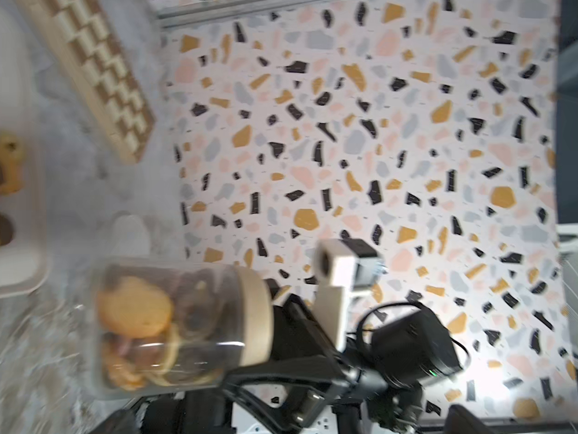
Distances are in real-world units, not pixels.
the spot at pixel (534, 59) to the spot at pixel (540, 294) dist: 52 cm
farther one between the spot at pixel (63, 203) and the spot at pixel (534, 59): the spot at pixel (534, 59)
the spot at pixel (484, 206) distance from the spot at pixel (370, 99): 37 cm
the spot at pixel (370, 99) distance to camera: 78 cm
